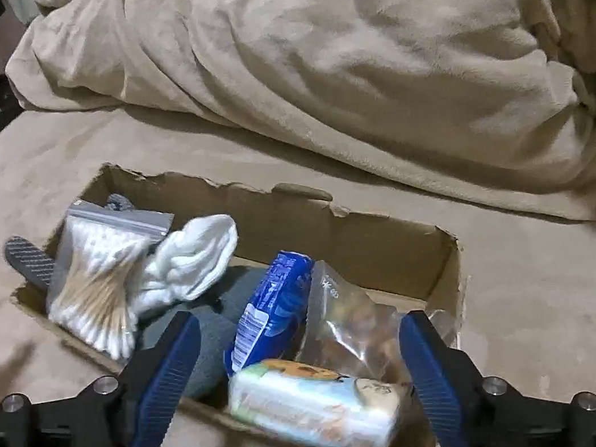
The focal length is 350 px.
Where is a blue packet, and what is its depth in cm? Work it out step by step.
Position in the image: (275, 310)
Edge pixels: (247, 304), (295, 331)
Apparent size = √((295 - 247)² + (331 - 304)²) = 55 px
True size ≈ 2.7 cm
Distance from the camera = focal length · true size / apparent size = 350 · 2.7 / 55 = 17.2 cm
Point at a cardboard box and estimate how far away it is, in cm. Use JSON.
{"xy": [407, 264], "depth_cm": 20.4}
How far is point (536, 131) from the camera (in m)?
0.23
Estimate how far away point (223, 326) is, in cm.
17.6
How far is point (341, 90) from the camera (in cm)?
26.9
